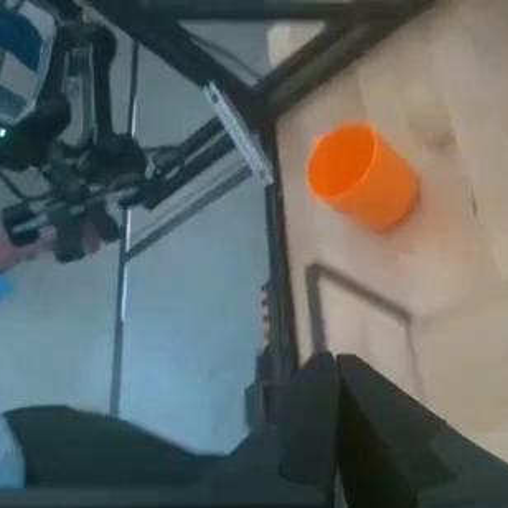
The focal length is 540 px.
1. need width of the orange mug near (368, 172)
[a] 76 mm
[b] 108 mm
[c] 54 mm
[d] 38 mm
[a]
